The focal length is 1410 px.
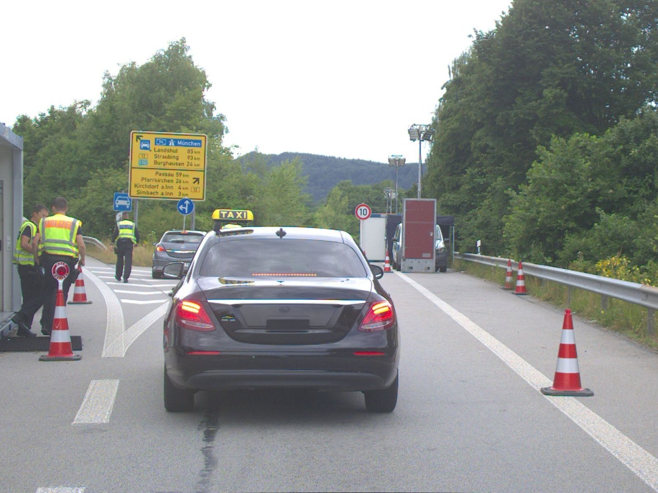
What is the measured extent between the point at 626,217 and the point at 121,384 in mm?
18455

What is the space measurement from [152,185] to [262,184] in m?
12.4

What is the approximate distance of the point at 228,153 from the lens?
75005mm

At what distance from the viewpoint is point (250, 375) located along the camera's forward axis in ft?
32.9

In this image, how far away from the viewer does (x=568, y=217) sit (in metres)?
33.7

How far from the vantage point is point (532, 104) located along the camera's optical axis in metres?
50.8

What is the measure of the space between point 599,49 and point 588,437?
4190 cm

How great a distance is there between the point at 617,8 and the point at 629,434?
4176cm

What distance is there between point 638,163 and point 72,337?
2084 centimetres

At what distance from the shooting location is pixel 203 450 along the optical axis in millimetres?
9474

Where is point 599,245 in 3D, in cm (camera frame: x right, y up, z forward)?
(619, 4, 3217)

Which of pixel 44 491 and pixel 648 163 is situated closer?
pixel 44 491

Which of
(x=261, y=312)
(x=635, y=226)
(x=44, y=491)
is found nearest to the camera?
(x=44, y=491)

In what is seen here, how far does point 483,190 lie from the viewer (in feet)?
221

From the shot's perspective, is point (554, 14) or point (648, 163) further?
point (554, 14)

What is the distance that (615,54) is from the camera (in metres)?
49.4

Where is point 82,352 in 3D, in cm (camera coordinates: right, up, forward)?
(-268, -114, 1536)

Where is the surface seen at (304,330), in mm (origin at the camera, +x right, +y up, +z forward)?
(-177, -603, 10236)

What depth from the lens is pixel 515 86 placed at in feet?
172

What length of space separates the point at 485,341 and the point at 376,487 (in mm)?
10522

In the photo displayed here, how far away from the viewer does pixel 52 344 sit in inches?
678

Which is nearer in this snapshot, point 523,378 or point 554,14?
point 523,378

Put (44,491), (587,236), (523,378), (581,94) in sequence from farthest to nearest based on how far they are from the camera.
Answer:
(581,94)
(587,236)
(523,378)
(44,491)
